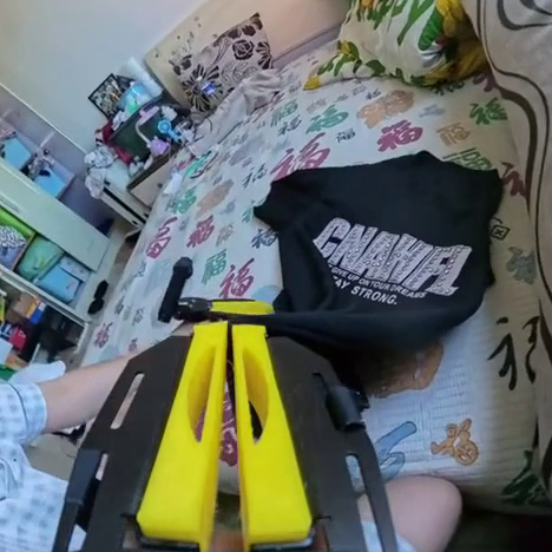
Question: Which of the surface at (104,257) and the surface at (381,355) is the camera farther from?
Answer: the surface at (104,257)

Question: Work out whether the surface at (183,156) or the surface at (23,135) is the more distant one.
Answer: the surface at (23,135)

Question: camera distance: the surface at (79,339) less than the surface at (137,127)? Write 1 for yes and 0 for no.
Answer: 0

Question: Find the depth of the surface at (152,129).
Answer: 2.41 m

